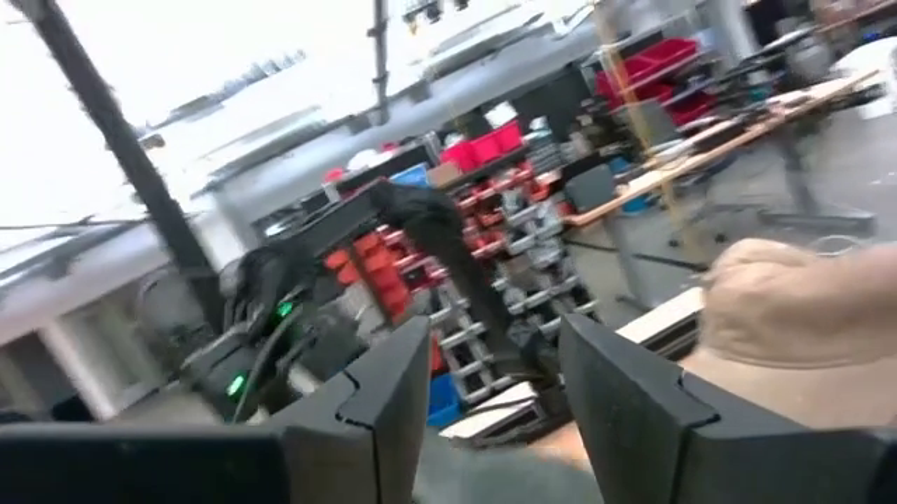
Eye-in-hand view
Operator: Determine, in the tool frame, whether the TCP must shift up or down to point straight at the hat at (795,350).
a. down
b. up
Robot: a
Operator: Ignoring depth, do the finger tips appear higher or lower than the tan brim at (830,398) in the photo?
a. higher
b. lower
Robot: a
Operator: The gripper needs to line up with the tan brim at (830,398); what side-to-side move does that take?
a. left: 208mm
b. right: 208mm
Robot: b
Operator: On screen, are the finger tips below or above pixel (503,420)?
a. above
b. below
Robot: a
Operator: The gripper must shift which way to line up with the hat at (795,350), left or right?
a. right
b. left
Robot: a
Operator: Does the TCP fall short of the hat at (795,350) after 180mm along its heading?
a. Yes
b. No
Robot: b
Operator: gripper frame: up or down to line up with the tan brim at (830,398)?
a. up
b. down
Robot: b
